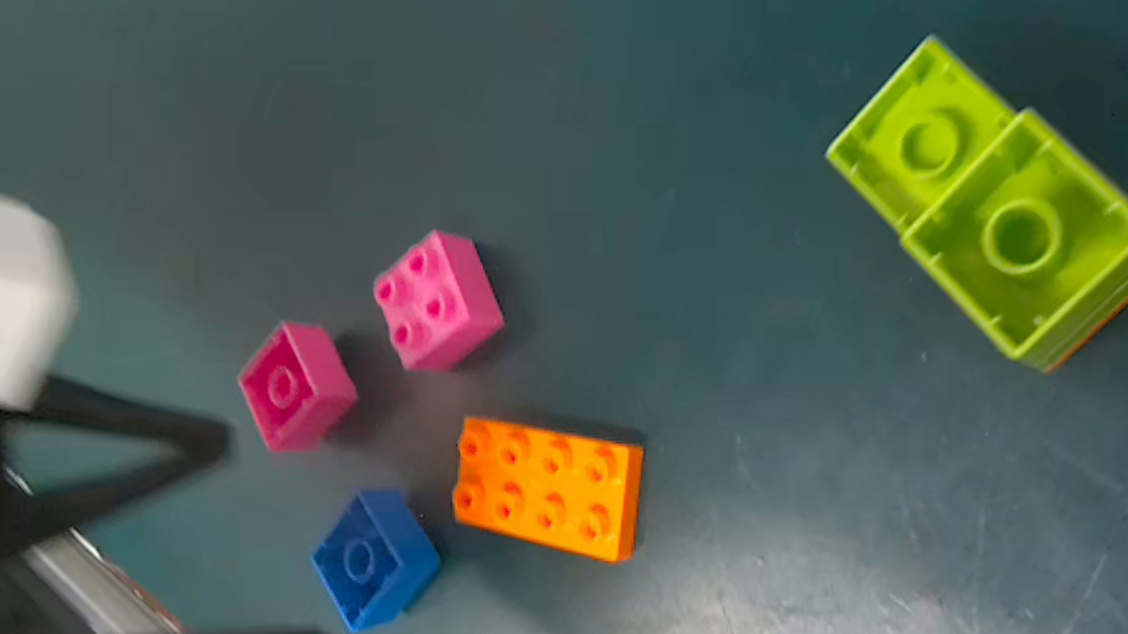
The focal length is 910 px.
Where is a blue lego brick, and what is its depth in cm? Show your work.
Position in the image: (379, 556)
Endpoints: (344, 511), (403, 609)
Size in pixels = √((403 − 344)² + (609 − 511)²) = 114 px
Actual size ≈ 3.8 cm
Distance = focal length × actual size / size in pixels = 910 × 3.8 / 114 = 30.3 cm
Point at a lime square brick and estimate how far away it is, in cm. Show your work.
Position in the image: (937, 116)
Endpoints: (875, 96), (959, 175)
Size in pixels = √((959 − 875)² + (175 − 96)²) = 115 px
Actual size ≈ 2.6 cm
Distance = focal length × actual size / size in pixels = 910 × 2.6 / 115 = 20.6 cm
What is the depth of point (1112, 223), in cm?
18.4
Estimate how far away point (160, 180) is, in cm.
40.9
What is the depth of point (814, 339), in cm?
25.1
